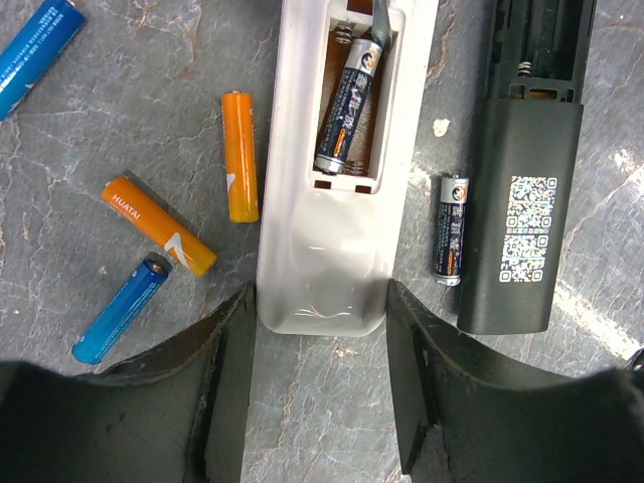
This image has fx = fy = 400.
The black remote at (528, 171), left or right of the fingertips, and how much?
7.6 cm right.
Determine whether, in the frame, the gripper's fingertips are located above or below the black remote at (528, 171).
Below.
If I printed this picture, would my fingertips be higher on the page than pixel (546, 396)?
Yes.
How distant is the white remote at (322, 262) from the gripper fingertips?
1.7 cm.
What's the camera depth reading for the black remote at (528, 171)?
14.3 cm.
